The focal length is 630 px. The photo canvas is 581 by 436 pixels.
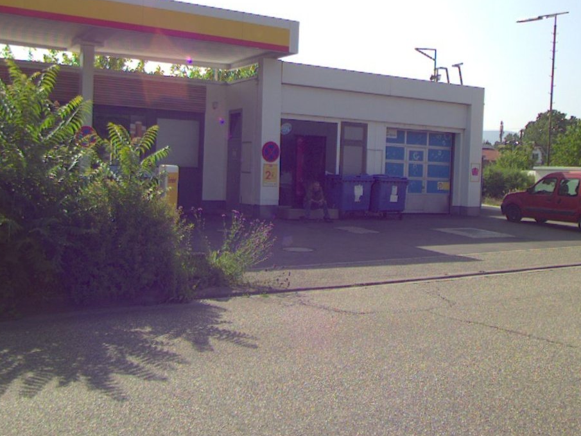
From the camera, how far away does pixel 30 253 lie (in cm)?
669

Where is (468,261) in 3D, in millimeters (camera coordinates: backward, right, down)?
(-11834, 3258, 747)

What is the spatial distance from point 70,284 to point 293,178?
11.8m

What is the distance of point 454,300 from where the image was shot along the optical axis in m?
8.10

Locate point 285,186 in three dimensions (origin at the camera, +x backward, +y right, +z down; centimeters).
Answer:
(-1894, -17, -92)

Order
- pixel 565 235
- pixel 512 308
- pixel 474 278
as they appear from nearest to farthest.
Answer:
pixel 512 308
pixel 474 278
pixel 565 235

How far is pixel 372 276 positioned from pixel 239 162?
9.91 metres

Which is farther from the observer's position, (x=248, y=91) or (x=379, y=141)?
(x=379, y=141)

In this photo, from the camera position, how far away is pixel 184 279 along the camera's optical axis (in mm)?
7958

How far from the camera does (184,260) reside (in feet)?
27.7

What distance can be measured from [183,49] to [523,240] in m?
10.9

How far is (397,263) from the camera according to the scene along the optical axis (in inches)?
438

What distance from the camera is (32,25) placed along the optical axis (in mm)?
15778

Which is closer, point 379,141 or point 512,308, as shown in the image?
point 512,308

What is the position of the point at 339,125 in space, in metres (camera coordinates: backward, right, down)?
(-19.83, 1.52, -2.79)

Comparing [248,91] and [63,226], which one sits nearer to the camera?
[63,226]

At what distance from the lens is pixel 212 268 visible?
28.8 feet

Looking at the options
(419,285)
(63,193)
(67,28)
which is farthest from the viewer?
(67,28)

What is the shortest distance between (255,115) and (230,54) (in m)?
2.94

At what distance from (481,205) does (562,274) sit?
50.1ft

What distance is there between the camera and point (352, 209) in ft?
66.4

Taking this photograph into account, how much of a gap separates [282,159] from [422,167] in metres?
6.00

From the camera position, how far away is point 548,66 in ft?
114
